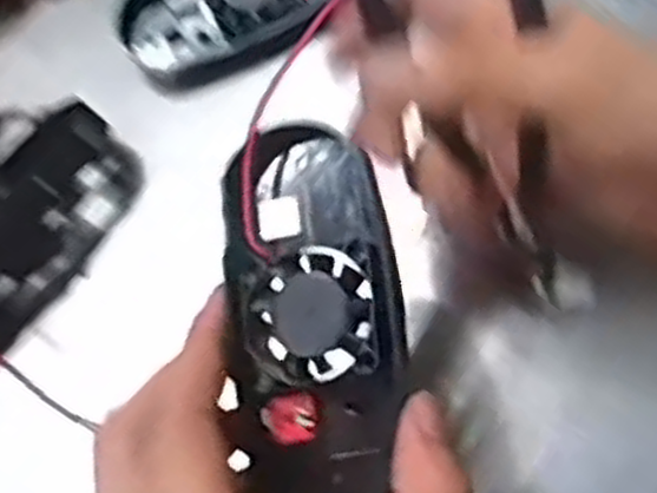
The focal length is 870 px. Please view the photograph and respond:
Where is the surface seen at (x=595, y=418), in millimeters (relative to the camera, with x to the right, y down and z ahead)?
(120, 78, 384)

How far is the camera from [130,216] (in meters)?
0.418

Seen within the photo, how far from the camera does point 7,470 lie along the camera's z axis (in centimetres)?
36.9

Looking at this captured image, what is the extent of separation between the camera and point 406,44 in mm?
282

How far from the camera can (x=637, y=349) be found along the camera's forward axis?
38.4cm

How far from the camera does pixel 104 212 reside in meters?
0.419

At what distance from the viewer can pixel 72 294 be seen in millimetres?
409

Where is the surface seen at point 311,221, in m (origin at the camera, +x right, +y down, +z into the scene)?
(-0.003, -0.008, 0.282)

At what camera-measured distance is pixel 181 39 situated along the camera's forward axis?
16.17 inches

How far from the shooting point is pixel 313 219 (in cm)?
28.2

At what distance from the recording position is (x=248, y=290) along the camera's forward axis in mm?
279
